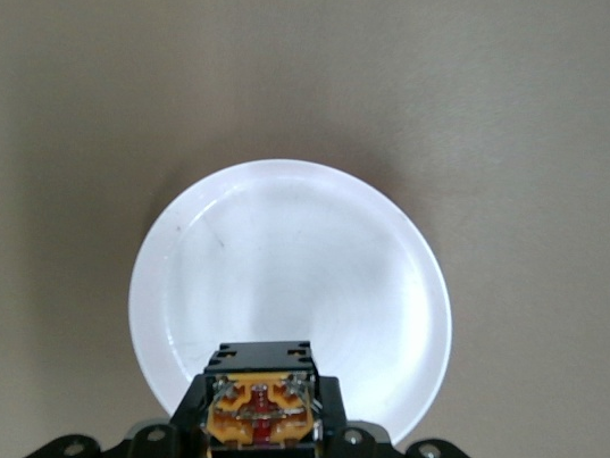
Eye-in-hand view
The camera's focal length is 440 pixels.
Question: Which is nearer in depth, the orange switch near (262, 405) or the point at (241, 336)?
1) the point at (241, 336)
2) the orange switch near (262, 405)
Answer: 2

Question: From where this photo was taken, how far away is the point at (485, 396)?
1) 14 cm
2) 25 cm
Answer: 2

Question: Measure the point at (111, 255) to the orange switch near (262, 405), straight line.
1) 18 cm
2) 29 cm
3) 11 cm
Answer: 1

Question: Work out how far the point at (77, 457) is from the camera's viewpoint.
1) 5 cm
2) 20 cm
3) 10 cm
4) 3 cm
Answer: 3

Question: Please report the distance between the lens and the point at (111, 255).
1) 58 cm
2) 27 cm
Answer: 2

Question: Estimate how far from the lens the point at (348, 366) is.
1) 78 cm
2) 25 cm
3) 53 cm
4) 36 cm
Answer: 2

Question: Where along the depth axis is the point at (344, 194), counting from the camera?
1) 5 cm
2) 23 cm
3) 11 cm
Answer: 2

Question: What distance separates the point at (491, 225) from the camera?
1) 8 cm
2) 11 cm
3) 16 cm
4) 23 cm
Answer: 4

